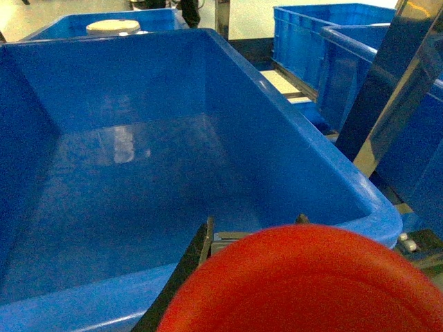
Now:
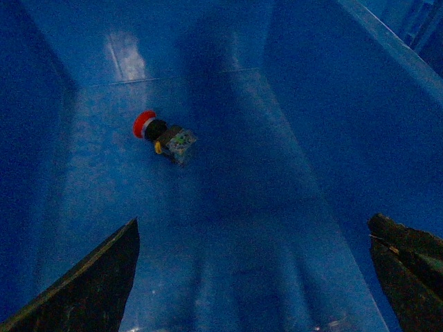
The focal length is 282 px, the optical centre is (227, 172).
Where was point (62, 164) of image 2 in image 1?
[41, 183]
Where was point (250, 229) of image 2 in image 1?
[185, 218]
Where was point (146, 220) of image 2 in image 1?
[103, 216]
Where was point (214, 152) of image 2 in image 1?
[163, 169]
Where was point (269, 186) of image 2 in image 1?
[203, 189]
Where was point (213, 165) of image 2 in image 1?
[161, 178]
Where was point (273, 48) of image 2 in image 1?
[210, 97]
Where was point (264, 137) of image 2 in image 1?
[203, 158]
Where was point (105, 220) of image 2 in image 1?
[70, 218]
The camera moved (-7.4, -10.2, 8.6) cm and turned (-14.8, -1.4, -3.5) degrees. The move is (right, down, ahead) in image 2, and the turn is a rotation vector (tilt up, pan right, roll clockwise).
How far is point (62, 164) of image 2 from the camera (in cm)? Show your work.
In image 1: (41, 183)
Lens distortion: small
Corrected for the turn = (41, 183) rotated by (14.8, 1.4, 3.5) degrees = (48, 98)
Disparity in y = 98 - 164 = -66 px
Pixels from centre = 98 - 172 = -74 px
Depth = (focal length * move down - pixels from centre * move ahead) / disparity = (282 * (-10.2) - (-74) * 8.6) / (-66) = (-2876.4 - (-636.4)) / (-66) = -2240 / (-66) = 33.9 cm
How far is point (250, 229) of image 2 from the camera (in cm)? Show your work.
In image 1: (185, 218)
Lens distortion: small
Corrected for the turn = (185, 218) rotated by (14.8, 1.4, 3.5) degrees = (192, 142)
Disparity in y = 142 - 229 = -87 px
Pixels from centre = 142 - 172 = -30 px
Depth = (focal length * move down - pixels from centre * move ahead) / disparity = (282 * (-10.2) - (-30) * 8.6) / (-87) = (-2876.4 - (-258)) / (-87) = -2618.4 / (-87) = 30.1 cm
